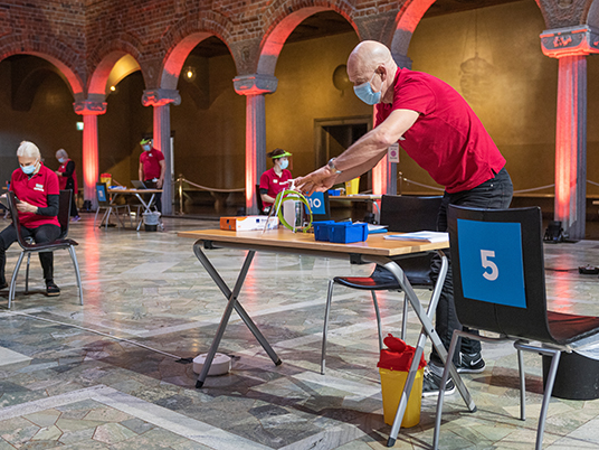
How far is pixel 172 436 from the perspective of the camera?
2.57m

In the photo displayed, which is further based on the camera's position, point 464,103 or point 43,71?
point 43,71

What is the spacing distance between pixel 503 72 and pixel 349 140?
4216mm

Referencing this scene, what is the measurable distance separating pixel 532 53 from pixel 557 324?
11.7 meters

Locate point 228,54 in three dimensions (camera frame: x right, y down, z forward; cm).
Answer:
(-180, -432, 1814)

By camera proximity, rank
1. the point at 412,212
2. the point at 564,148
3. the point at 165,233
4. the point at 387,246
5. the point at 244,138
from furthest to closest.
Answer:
the point at 244,138
the point at 165,233
the point at 564,148
the point at 412,212
the point at 387,246

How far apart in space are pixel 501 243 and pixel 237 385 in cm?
145

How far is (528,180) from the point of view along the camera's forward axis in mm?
13435

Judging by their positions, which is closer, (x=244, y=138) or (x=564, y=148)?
(x=564, y=148)

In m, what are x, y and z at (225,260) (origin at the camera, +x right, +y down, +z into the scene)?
(-0.79, 0.37, 7.62)

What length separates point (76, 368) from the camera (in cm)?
344

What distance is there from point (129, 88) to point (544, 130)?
12974 mm

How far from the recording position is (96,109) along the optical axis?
17.0 m

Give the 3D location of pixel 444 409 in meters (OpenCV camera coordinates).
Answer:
(0.57, 0.73, 2.83)

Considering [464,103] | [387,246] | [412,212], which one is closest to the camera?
[387,246]

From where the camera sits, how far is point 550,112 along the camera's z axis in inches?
510

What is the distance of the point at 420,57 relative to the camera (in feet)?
48.8

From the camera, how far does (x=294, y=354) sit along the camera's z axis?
3.68 m

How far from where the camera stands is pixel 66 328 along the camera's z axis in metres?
4.33

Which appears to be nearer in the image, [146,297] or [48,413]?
[48,413]

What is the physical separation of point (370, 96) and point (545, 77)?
1106 centimetres

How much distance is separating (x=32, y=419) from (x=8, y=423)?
0.09 meters

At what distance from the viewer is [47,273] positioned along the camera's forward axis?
553cm
